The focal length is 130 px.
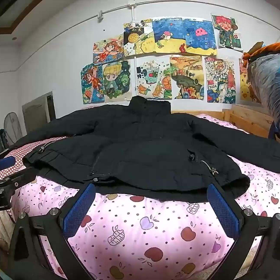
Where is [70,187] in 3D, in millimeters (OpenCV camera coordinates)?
(-111, 73, 180)

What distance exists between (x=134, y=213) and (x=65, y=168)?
0.509 feet

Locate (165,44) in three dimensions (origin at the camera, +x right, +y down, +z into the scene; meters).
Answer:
(0.180, -0.734, 0.818)

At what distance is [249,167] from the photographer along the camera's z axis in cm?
22.3

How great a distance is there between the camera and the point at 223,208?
6.7cm

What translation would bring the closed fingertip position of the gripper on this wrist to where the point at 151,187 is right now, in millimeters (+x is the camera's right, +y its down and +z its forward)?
(3, 18, 33)

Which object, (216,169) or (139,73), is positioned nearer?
(216,169)

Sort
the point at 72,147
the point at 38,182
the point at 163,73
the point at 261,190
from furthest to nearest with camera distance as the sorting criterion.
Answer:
the point at 163,73, the point at 72,147, the point at 38,182, the point at 261,190

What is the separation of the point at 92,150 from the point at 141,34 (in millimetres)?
1040

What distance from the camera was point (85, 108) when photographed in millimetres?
1159

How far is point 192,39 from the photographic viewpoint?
75.3 centimetres

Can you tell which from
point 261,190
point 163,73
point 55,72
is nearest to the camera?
point 261,190

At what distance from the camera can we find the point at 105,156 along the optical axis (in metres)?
0.234

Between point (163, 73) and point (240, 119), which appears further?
point (163, 73)

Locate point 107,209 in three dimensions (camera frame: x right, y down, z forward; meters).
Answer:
(-0.038, 0.078, 0.135)

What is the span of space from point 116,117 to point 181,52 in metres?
0.716

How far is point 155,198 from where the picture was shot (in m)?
0.148

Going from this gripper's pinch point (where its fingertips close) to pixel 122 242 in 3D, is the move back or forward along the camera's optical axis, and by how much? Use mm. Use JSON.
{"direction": "back", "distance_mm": 29}

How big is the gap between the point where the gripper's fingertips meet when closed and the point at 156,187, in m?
0.040

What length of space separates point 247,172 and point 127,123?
53.3 cm

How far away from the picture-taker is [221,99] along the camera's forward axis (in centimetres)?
86.4

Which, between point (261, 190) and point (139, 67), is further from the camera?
point (139, 67)

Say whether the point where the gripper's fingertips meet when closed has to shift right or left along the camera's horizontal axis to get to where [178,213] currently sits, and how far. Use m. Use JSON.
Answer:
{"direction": "right", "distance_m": 0.029}

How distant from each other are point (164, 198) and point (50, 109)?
63.25 inches

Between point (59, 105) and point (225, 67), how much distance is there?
160.1cm

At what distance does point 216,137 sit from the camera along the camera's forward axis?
1.113ft

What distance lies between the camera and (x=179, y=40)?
0.783m
